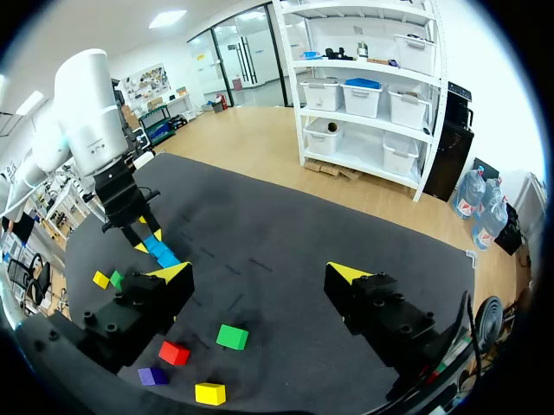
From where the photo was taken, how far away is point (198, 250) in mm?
330

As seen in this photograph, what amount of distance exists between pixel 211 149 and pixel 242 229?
2261 mm

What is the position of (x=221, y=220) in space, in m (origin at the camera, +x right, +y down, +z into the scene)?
(-0.093, 0.041, 0.376)

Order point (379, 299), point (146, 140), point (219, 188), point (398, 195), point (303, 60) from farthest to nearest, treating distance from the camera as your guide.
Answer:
point (146, 140) > point (398, 195) > point (303, 60) > point (219, 188) > point (379, 299)

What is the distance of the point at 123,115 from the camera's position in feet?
5.094

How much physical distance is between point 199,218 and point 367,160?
54.23 inches

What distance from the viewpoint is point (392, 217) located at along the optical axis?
1.058m

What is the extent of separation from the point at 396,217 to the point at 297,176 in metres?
0.904

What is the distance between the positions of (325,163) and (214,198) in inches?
52.87

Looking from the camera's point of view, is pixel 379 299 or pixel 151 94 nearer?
pixel 379 299

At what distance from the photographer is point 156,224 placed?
311 mm

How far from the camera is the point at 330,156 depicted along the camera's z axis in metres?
1.436

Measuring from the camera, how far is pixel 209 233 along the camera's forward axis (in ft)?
1.168

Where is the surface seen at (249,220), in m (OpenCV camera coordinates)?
(-0.031, 0.038, 0.360)

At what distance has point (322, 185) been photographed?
4.722 ft

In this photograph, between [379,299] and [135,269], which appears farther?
[135,269]

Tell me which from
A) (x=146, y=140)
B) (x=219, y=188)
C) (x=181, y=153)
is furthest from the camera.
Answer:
(x=146, y=140)

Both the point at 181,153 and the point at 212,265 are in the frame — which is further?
the point at 181,153

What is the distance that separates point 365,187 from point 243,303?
1.389 meters

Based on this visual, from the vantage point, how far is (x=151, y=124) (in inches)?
118.08

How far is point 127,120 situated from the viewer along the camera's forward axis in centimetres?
239.2

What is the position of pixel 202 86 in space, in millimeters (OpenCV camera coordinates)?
(-1561, -2831, 3673)

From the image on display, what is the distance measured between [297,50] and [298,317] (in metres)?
3.285
